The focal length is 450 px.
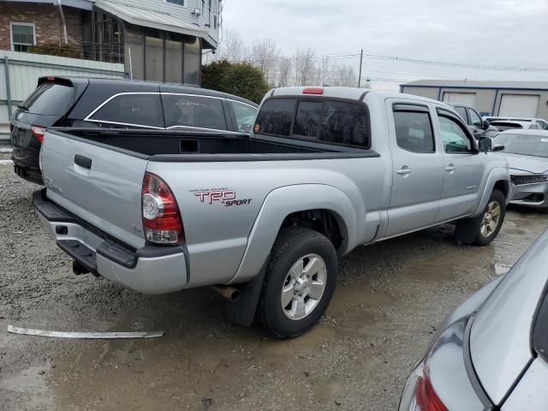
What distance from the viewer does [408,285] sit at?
4.70 m

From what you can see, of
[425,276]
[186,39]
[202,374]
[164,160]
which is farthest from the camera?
[186,39]

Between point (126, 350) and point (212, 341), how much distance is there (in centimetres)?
62

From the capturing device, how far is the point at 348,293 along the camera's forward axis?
4.41 meters

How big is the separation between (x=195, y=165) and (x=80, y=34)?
1731 centimetres

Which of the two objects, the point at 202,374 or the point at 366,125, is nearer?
the point at 202,374

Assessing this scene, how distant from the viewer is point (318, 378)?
3055 millimetres

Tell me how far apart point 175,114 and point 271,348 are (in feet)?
14.4

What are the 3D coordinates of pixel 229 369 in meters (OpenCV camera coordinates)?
(-0.31, 1.12, 3.11)

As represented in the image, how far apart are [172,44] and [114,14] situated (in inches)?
113

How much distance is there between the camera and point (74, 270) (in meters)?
3.48

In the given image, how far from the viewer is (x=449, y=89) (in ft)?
143

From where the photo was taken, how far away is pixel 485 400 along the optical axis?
1236 millimetres

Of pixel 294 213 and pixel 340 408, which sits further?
pixel 294 213

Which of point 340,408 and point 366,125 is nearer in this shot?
point 340,408

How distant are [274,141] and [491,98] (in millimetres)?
43871

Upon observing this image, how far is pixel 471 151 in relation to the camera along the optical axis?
5.36 metres

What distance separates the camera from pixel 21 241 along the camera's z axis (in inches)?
204

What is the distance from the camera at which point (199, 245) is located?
8.85 ft

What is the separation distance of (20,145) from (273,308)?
452 cm

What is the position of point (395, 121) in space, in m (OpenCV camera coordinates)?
(1.14, -0.80, 4.29)

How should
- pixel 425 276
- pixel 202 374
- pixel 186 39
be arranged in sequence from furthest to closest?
pixel 186 39, pixel 425 276, pixel 202 374

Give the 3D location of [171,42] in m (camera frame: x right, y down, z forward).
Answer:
(-4.04, -6.44, 17.95)
